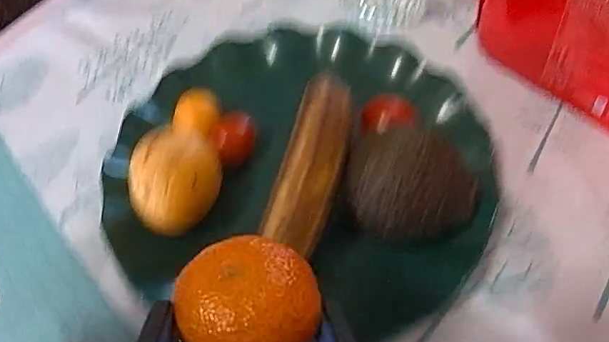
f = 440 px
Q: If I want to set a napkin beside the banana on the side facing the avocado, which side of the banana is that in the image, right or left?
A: right
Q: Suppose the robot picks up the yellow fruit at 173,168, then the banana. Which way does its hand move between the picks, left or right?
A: right
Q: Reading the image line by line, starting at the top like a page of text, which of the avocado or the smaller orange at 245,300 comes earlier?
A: the avocado
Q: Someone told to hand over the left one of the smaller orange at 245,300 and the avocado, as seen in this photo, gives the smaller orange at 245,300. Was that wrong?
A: no
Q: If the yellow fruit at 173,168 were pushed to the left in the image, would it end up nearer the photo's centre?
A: no
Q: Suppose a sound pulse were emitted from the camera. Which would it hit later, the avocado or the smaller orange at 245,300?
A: the avocado
